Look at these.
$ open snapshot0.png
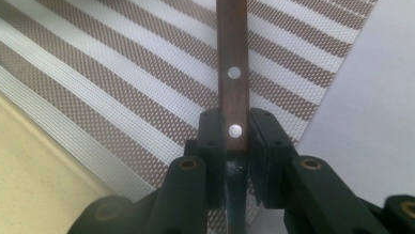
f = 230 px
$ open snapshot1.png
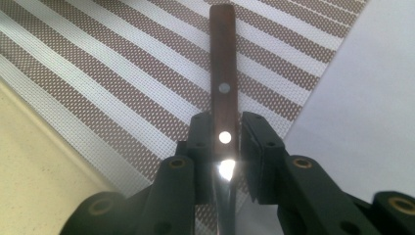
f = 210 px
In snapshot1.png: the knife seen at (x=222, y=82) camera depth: 102 mm
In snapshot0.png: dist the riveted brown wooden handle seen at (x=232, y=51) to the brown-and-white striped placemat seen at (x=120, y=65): 74 mm
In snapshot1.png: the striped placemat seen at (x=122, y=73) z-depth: 131 mm
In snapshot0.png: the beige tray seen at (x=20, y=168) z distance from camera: 114 mm
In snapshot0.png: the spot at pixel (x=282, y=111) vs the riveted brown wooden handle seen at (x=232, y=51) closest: the riveted brown wooden handle seen at (x=232, y=51)
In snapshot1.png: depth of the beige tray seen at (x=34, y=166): 108 mm
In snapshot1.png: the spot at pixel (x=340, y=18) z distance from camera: 139 mm
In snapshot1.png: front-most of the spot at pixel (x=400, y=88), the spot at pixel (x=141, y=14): the spot at pixel (x=400, y=88)
